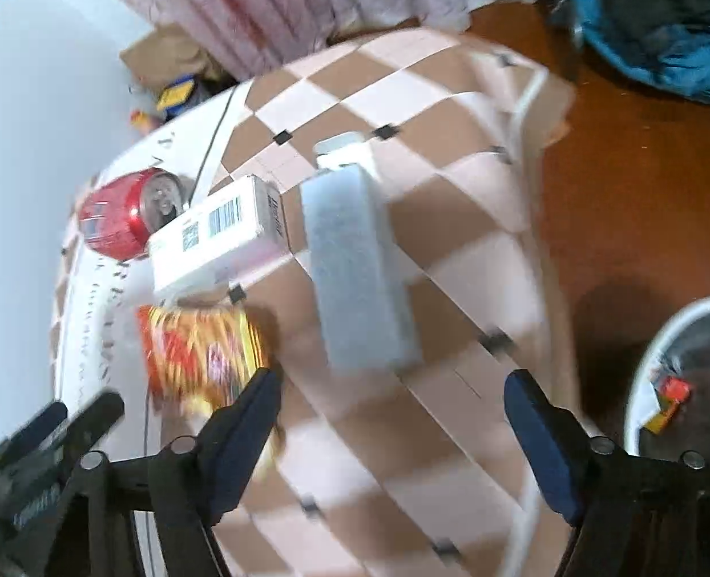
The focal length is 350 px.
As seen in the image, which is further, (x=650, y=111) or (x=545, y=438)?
(x=650, y=111)

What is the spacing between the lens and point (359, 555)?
0.164m

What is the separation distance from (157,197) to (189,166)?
6.3 cm

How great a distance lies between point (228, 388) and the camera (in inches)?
7.52

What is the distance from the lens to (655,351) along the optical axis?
24.9cm

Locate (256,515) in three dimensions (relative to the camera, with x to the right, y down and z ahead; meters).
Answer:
(-0.069, 0.150, 0.193)

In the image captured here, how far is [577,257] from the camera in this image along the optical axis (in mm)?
537

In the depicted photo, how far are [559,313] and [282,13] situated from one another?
2.878ft

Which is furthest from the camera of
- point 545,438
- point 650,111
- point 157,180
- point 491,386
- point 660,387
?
point 650,111

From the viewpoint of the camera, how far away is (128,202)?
223 millimetres

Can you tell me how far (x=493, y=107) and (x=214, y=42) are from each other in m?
0.724

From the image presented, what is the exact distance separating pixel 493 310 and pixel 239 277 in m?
0.161

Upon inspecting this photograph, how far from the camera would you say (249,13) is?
1.946 feet

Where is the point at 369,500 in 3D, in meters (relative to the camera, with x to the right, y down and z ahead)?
(0.005, 0.117, 0.169)

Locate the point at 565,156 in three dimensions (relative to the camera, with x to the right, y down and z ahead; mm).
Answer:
(414, -264, 574)

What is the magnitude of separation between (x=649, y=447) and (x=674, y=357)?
0.156 metres

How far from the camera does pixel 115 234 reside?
232 mm

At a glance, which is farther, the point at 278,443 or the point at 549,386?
the point at 278,443

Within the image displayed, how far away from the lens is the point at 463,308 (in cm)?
17.1

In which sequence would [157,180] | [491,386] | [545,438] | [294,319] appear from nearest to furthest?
[545,438]
[491,386]
[294,319]
[157,180]

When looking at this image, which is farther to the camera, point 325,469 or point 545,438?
point 325,469

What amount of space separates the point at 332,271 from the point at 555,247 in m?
0.539

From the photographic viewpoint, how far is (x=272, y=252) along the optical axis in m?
0.212
